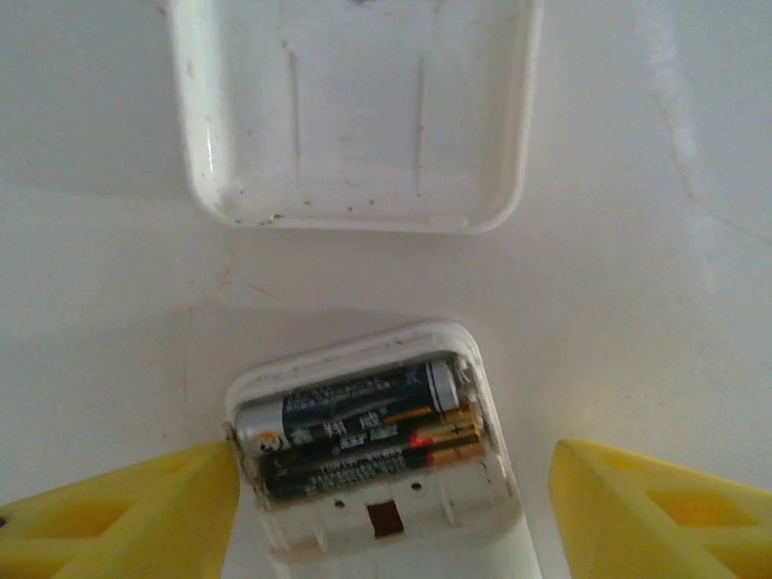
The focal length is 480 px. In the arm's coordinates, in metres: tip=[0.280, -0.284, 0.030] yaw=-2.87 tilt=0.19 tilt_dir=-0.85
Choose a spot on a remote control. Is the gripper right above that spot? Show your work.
Remote control: pixel (404, 526)
Spot straight below the gripper: (394, 465)
Gap right in the picture ≈ 0.001 m
Gap up in the picture ≈ -0.010 m
Picture right, in the arm's axes = (cos(yaw), sin(yaw)) = (cos(-2.87), sin(-2.87)) = (-0.963, -0.268)
Picture up, in the arm's axes = (-sin(yaw), cos(yaw)) = (0.268, -0.963)
Move = gap right * picture right + gap up * picture up = 0.001 * (-0.963, -0.268) + (-0.010) * (0.268, -0.963) = (-0.004, 0.009) m
Target = tip + move = (0.280, -0.284) + (-0.004, 0.009) = (0.276, -0.275) m
Length of the move = sqrt((-0.004)^2 + 0.009^2) = 0.010 m
Lined up (within 0.02 m)? 0.010 < 0.02, so yes
